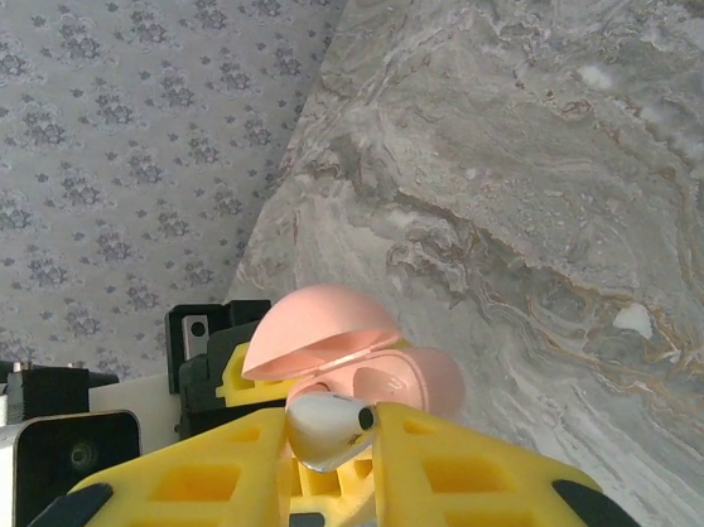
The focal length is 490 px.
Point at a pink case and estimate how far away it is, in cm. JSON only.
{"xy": [327, 337], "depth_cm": 11.0}
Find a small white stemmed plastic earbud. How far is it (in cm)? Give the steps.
Location: (329, 425)
Opposite edges: (331, 392), (331, 470)
Span in the image = 470 - 392 = 78 px
Actual span ≈ 1.4 cm
Distance from the camera = focal length × actual span / span in the image = 490 × 1.4 / 78 = 8.8 cm
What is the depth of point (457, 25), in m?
0.497
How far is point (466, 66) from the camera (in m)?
0.467
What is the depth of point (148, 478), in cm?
6.6
